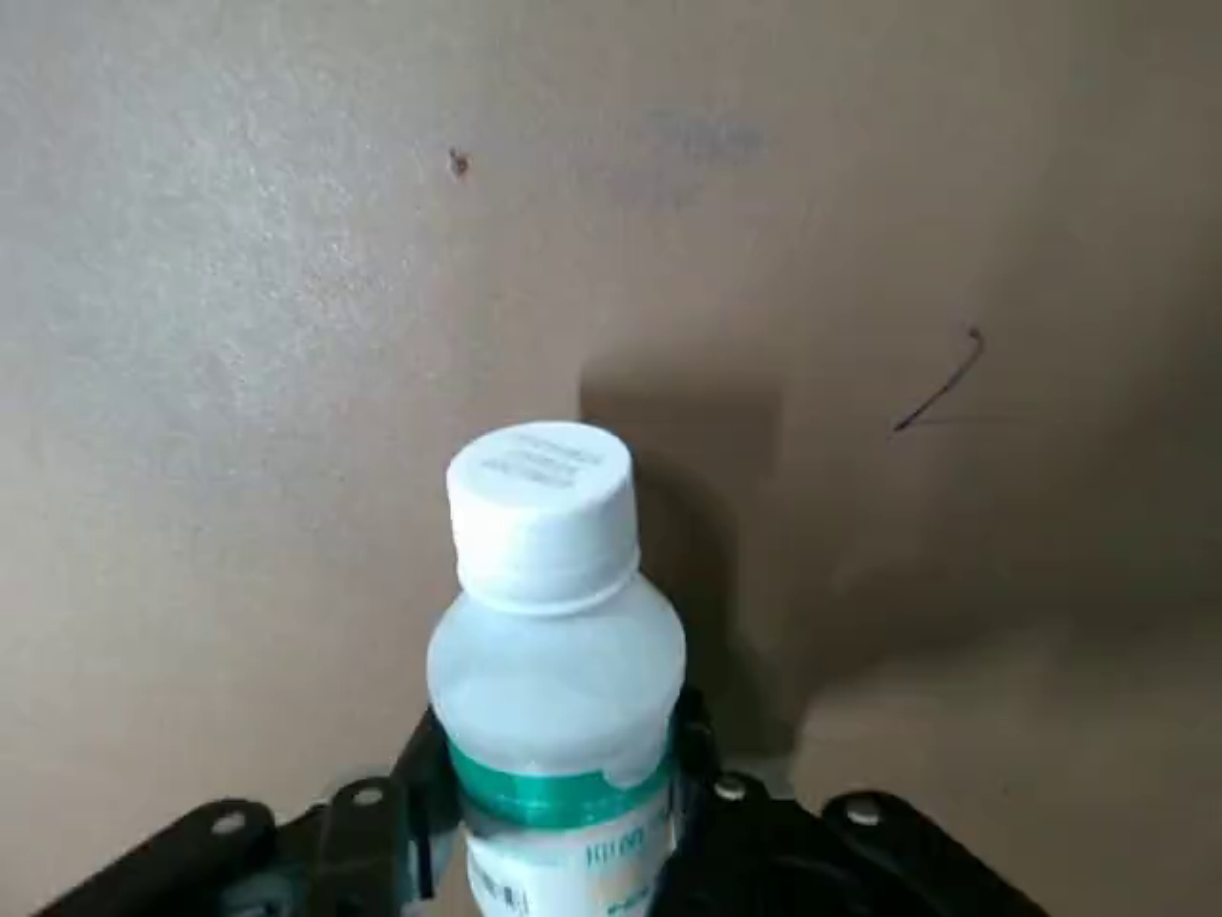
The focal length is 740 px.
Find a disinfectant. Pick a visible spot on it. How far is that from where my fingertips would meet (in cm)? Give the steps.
Where the fingertips would meet: at (572, 721), depth: about 15.6 cm
Disinfectant: at (558, 654), depth: about 11.2 cm
Ahead = object depth - fingertip depth = 11.2 - 15.6 = -4.4 cm
Right of the fingertips: about 0.0 cm
Down from the fingertips: about -2.6 cm
Straight-line distance = sqrt(ahead^2 + right^2 + down^2) = sqrt((-4.4)^2 + 0.0^2 + (-2.6)^2) = 5.1 cm
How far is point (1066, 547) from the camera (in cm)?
12.9
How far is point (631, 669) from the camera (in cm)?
11.4
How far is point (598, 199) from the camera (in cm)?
11.5
